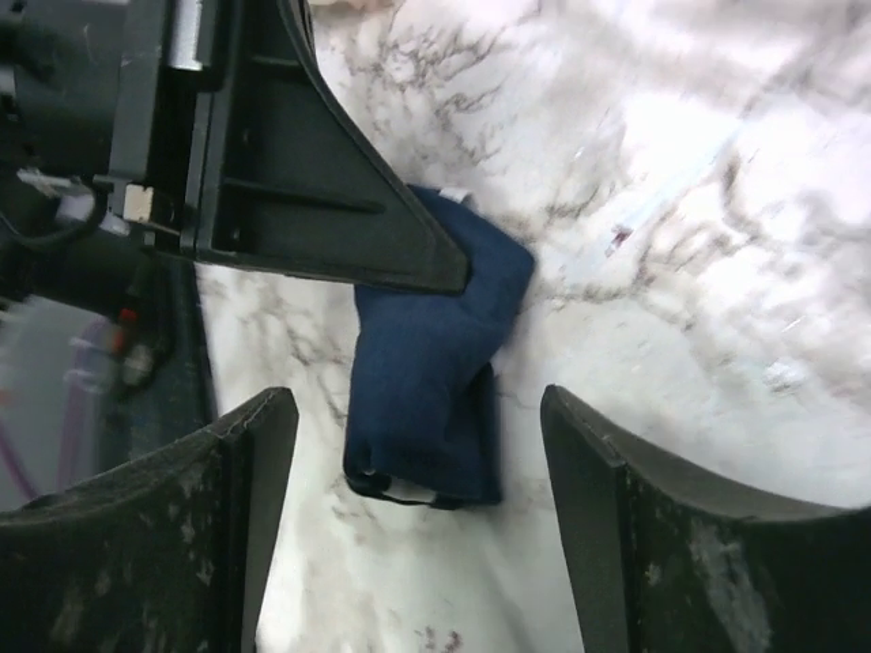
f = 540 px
What's the spacing between the jaw tips and the navy cloth located at (422, 408), in millimetres? Tell me briefly. About 6 mm straight-line.
